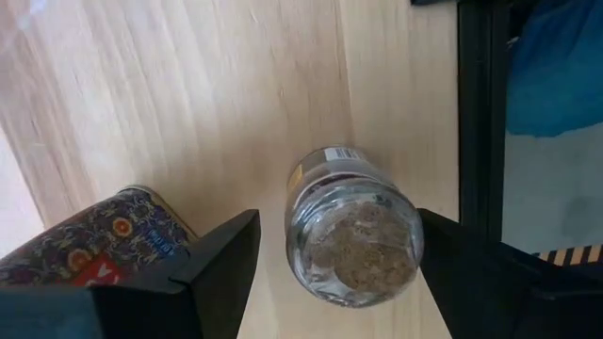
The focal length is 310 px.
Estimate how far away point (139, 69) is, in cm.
11.8
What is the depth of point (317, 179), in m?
0.097
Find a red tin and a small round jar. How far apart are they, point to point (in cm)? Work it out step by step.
Red tin: at (94, 247), depth ≈ 9.6 cm
Small round jar: at (353, 239), depth ≈ 8.2 cm
Offset in the image plane ≈ 8.0 cm
Depth offset = 9.6 - 8.2 = 1.4 cm
Distance = √(offset in the image plane² + depth offset²) = √(8.0² + 1.4²) = 8.1 cm
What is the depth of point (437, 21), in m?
0.117
